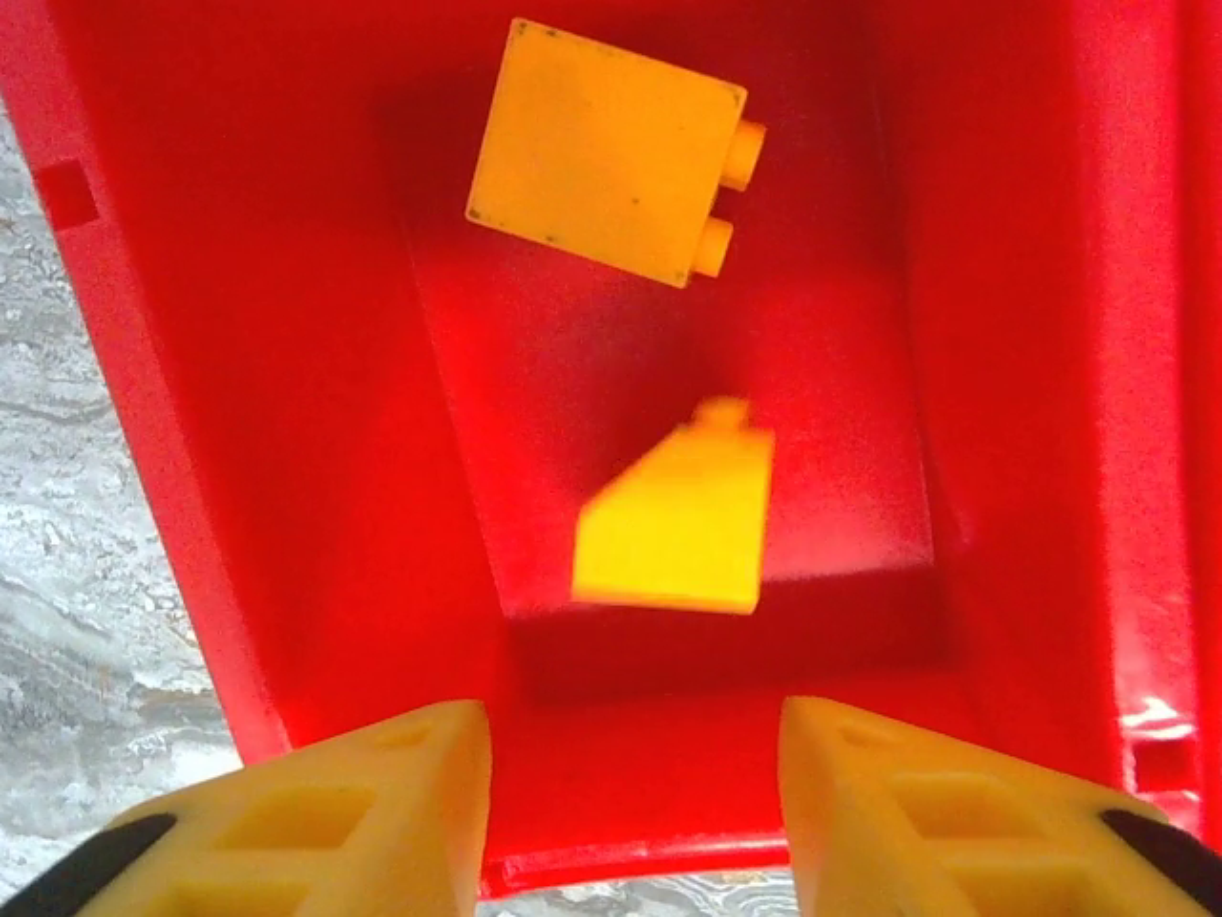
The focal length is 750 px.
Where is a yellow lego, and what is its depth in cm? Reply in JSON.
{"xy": [613, 144], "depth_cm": 11.8}
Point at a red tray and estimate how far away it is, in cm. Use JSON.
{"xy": [379, 396], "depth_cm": 13.7}
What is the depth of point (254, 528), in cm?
9.8
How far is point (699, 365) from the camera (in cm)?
15.5
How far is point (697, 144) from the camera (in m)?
0.12
